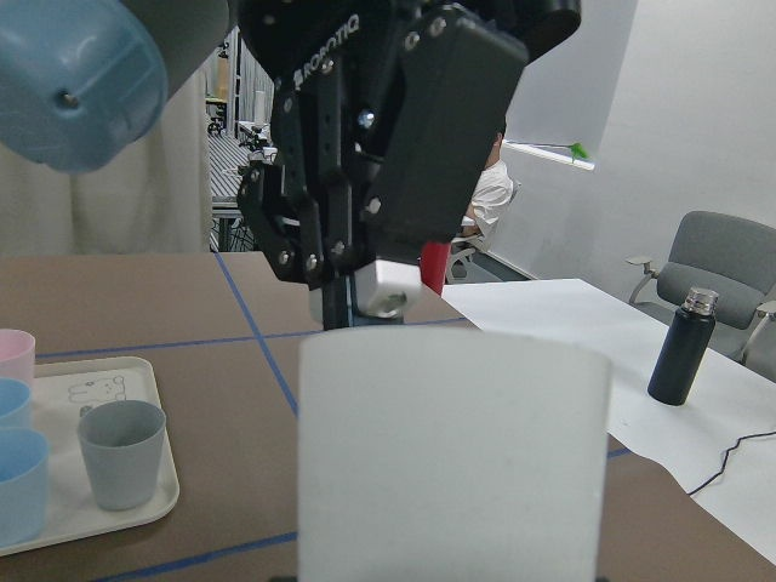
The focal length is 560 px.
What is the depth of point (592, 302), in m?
1.548
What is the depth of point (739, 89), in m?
2.458
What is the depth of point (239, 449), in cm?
64.6
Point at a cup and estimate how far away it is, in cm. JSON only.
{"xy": [449, 449], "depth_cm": 11.3}
